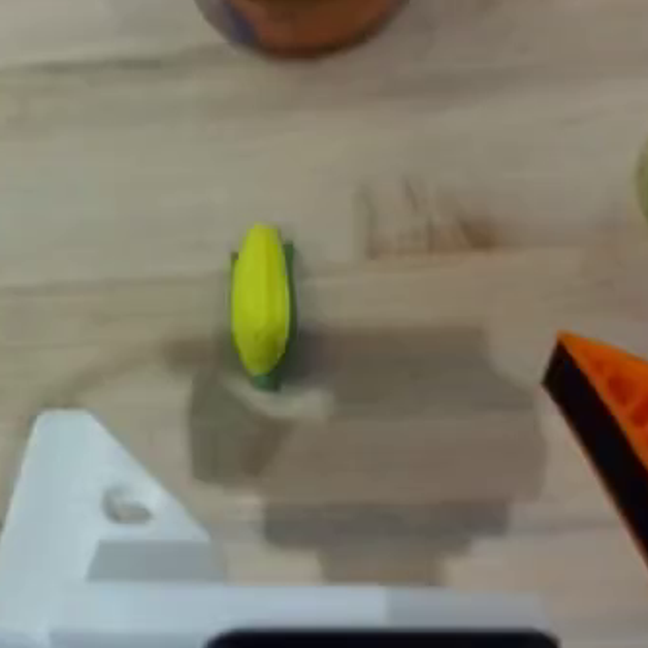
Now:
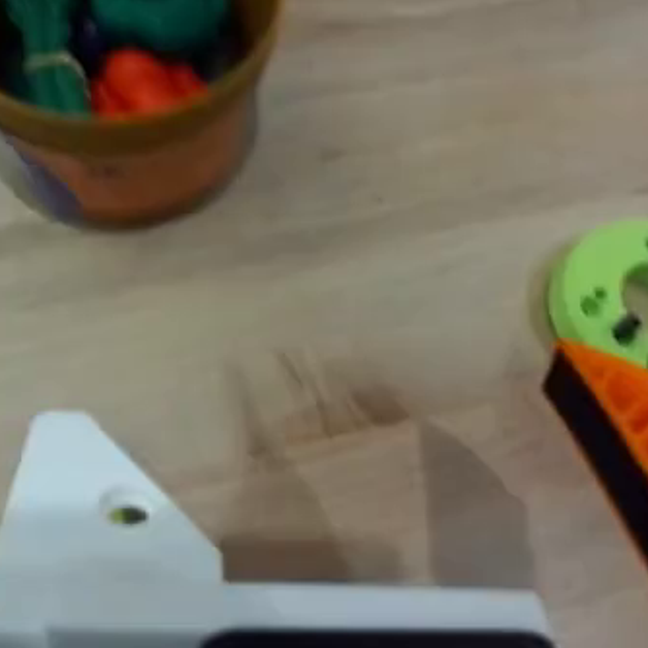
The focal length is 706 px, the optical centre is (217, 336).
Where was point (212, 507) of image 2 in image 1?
[329, 295]
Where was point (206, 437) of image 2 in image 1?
[334, 240]
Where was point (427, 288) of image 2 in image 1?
[548, 138]
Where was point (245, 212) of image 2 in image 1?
[399, 52]
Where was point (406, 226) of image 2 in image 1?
[543, 77]
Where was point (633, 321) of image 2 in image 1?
out of view
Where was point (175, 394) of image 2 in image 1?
[315, 204]
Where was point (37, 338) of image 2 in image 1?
[214, 146]
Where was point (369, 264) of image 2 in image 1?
[500, 111]
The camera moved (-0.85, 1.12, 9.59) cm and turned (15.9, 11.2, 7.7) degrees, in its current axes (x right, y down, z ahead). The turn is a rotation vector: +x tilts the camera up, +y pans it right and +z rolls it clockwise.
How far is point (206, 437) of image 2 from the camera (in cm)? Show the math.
Same point in image 1: (334, 240)
Lens distortion: small
Without the rotation = (334, 240) rotated by (-15.9, -11.2, -7.7) degrees = (194, 432)
Disparity in x = 194 − 206 = -12 px
Pixels from centre = 194 − 217 = -23 px
Depth = (focal length × move right − pixels from centre × move ahead) ÷ disparity = (706 × (-0.85) − (-23) × 9.59) ÷ (-12) = (-600.1 − (-220.57)) ÷ (-12) = -379.53 ÷ (-12) = 31.6 cm
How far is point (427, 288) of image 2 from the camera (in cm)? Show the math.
Same point in image 1: (548, 138)
Lens distortion: small
Without the rotation = (548, 138) rotated by (-15.9, -11.2, -7.7) degrees = (368, 316)
Disparity in x = 368 − 427 = -59 px
Pixels from centre = 368 − 217 = 151 px
Depth = (focal length × move right − pixels from centre × move ahead) ÷ disparity = (706 × (-0.85) − 151 × 9.59) ÷ (-59) = (-600.1 − 1448.09) ÷ (-59) = -2048.19 ÷ (-59) = 34.7 cm
